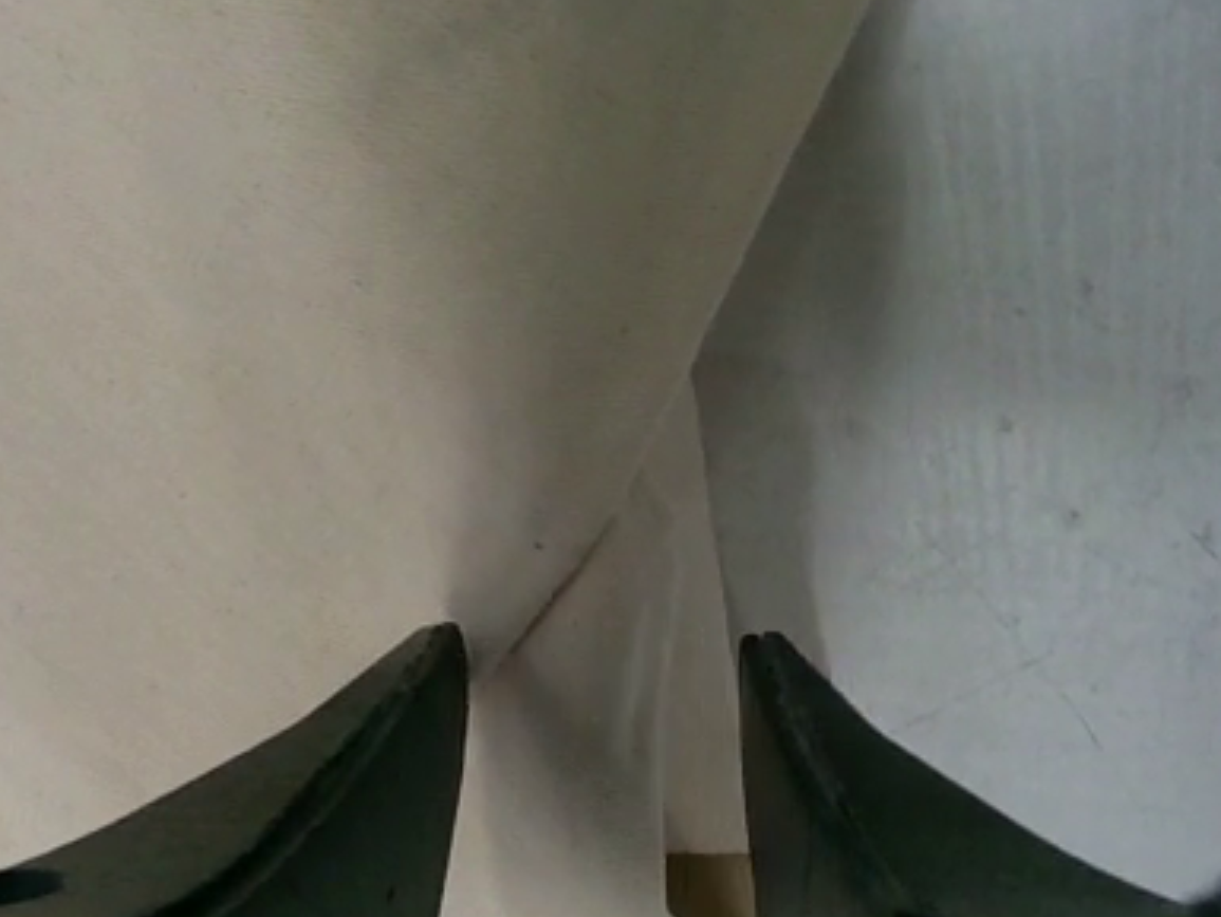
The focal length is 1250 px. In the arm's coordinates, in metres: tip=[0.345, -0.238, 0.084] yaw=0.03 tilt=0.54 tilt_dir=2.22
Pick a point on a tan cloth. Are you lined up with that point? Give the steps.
Tan cloth: pixel (214, 166)
Where the gripper would land: (641, 609)
Error right in the image ≈ -0.057 m
Error up in the image ≈ 0.052 m
Image right, in the arm's axes = (cos(yaw), sin(yaw)) = (cos(0.03), sin(0.03)) = (1.000, 0.030)
Image up, in the arm's axes = (-sin(yaw), cos(yaw)) = (-0.030, 1.000)
Move = error right × image right + error up × image up = -0.057 × (1.000, 0.030) + 0.052 × (-0.030, 1.000) = (-0.059, 0.050) m
Target = tip + move = (0.345, -0.238) + (-0.059, 0.050) = (0.286, -0.188) m
Distance to move = √((-0.059)² + 0.050²) = 0.077 m
Lined up (within 0.02 m)? 0.077 ≥ 0.02, so no
